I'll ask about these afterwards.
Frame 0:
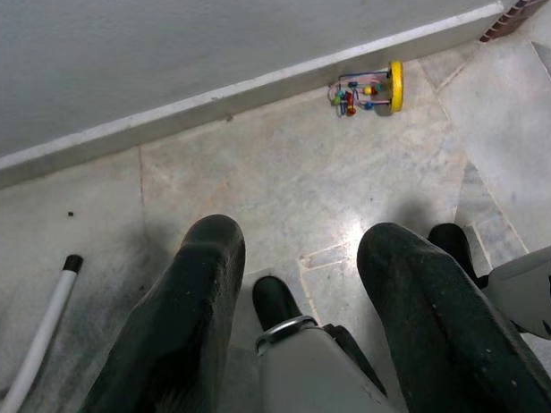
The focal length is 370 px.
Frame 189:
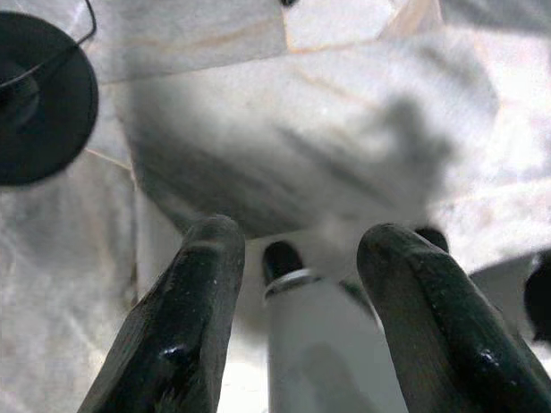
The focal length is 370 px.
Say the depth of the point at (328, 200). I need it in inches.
approx. 25.3 inches

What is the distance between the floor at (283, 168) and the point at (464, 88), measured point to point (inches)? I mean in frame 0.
approx. 14.6 inches

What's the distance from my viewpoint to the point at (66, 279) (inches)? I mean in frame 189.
approx. 24.6 inches

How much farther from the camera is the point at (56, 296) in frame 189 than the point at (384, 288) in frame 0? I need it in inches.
21.0 inches

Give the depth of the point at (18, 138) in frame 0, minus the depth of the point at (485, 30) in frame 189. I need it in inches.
-4.9 inches

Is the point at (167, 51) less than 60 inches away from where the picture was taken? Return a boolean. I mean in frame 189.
true

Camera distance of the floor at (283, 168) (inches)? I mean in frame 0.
approx. 26.1 inches

